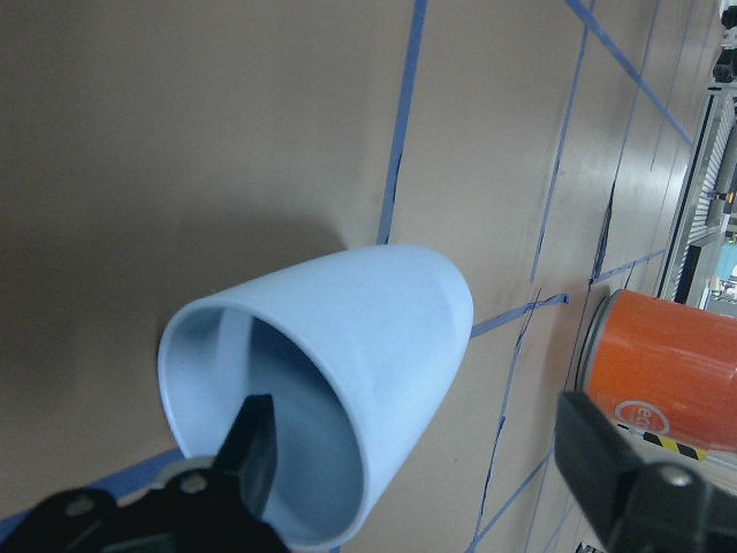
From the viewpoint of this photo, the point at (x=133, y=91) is 14.3 centimeters away.
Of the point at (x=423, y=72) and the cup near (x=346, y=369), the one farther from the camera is the point at (x=423, y=72).
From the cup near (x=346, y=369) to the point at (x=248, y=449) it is 3.2 centimeters.
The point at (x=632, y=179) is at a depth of 70.4 centimeters.
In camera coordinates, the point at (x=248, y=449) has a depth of 11.7 centimeters.
